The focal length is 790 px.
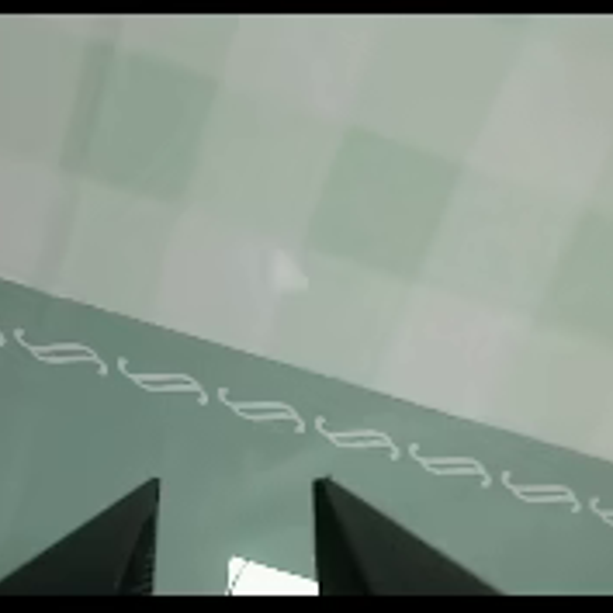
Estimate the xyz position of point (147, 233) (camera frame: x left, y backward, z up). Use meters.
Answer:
(0.051, -0.250, 0.023)

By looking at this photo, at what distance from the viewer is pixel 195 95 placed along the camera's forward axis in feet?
0.787

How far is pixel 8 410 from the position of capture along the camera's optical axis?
0.865 ft

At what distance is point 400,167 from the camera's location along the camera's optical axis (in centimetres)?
25.2

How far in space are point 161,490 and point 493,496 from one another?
0.120 metres

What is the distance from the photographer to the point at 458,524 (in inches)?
11.53

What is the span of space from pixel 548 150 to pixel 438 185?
3.4 centimetres

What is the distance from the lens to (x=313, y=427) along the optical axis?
276mm

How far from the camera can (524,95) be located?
249 mm

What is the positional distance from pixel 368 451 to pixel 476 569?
0.066 metres

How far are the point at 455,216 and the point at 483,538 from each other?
12.1 cm

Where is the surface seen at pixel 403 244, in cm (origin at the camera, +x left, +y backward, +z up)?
(-3.1, -25.9, 2.0)

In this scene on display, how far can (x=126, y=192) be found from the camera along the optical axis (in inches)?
9.68

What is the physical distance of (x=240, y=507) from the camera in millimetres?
283

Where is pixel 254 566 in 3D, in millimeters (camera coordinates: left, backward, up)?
(19, -291, -97)

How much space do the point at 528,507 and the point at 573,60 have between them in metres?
0.152

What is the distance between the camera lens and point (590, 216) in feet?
0.855

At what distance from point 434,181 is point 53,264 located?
0.123m
